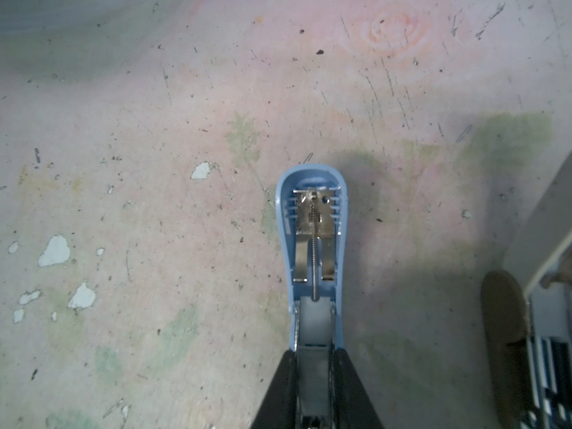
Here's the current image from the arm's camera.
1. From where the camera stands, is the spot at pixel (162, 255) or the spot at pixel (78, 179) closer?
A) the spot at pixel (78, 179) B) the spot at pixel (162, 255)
B
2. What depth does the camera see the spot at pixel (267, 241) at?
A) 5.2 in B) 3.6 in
A
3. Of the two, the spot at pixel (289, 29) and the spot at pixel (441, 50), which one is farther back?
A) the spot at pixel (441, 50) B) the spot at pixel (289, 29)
B
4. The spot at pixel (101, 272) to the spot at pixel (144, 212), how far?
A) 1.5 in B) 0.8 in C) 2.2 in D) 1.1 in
A
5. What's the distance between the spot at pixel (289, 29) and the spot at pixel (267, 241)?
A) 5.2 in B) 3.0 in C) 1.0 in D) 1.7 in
A
